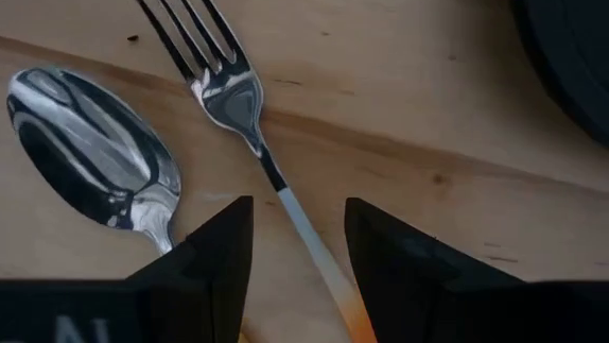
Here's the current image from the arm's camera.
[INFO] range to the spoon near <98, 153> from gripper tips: 6.7 cm
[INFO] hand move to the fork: left: 2.6 cm, up: 4.0 cm, forward: 1.6 cm
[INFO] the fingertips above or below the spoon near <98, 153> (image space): below
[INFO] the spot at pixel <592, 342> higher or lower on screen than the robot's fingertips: lower
